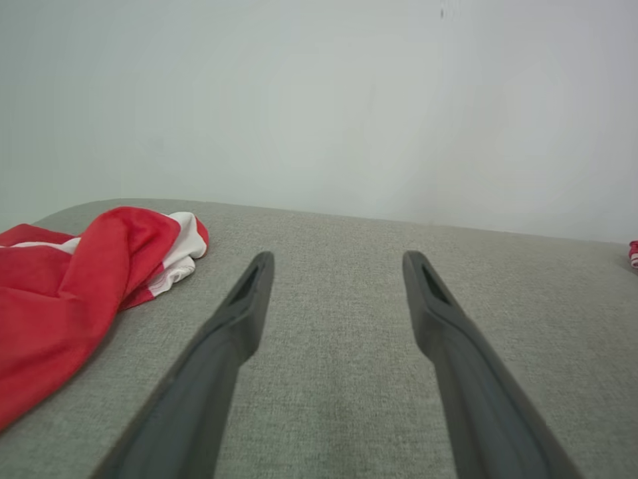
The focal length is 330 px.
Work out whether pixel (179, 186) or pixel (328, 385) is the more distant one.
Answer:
pixel (179, 186)
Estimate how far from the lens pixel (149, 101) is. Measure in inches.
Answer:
18.3
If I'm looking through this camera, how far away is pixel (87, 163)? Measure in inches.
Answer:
19.8
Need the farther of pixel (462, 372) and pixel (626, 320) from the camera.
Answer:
pixel (626, 320)
